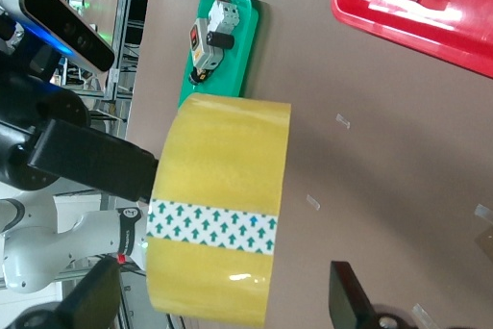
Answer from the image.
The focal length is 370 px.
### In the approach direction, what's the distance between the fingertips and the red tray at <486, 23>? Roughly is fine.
about 0.19 m

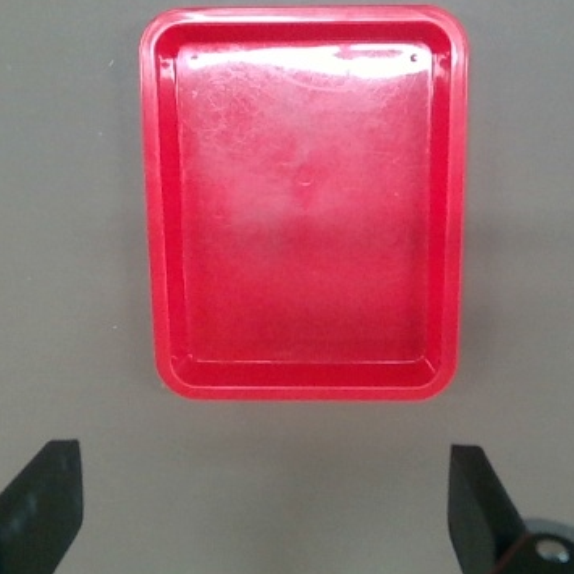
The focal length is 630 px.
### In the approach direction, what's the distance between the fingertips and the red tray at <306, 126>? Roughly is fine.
about 0.39 m

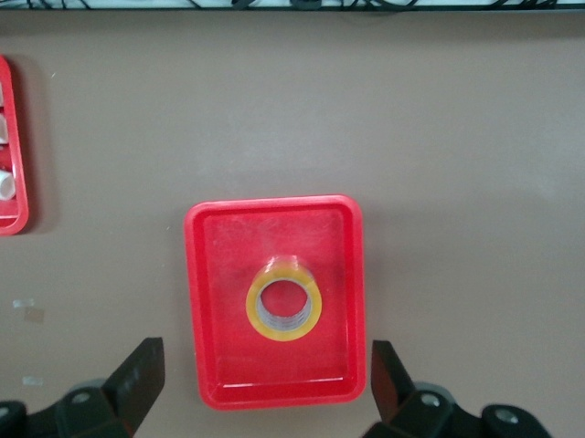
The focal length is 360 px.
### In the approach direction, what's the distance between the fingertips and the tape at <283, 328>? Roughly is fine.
about 0.35 m

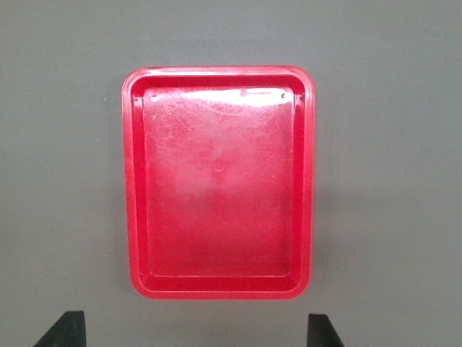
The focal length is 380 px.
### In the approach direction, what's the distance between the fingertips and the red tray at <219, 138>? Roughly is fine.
about 0.40 m

